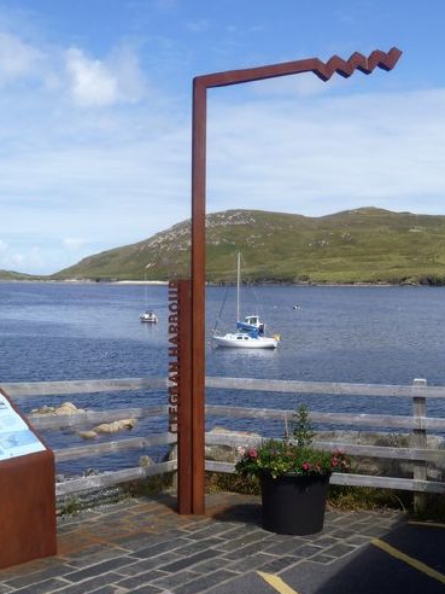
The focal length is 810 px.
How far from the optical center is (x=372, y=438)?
9.77 m

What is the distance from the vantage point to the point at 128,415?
886cm

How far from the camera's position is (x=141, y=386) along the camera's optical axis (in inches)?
367

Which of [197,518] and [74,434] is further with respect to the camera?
[74,434]

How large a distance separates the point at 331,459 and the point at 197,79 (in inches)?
161

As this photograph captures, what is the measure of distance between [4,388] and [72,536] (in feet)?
5.09

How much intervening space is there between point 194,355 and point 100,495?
2.58m

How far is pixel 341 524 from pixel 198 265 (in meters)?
3.00

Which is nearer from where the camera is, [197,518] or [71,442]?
[197,518]

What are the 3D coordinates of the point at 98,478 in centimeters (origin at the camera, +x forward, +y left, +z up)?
(851, 129, -188)

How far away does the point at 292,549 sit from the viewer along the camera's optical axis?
7.29 meters

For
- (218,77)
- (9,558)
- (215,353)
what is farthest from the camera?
(215,353)

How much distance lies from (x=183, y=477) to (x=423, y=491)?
8.17 ft

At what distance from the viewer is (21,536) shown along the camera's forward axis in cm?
693

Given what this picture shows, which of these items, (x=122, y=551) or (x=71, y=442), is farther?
(x=71, y=442)

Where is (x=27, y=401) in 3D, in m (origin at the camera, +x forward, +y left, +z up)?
(36.12, 8.61, -4.60)

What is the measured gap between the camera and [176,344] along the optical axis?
8672mm

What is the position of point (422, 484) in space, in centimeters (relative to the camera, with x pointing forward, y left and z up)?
(833, -205, -192)

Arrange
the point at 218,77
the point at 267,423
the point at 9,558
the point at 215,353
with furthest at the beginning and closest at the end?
the point at 215,353, the point at 267,423, the point at 218,77, the point at 9,558

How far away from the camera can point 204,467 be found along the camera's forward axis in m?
8.81

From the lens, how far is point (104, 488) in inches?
418

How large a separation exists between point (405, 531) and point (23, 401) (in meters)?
29.3

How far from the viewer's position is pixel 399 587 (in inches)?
249
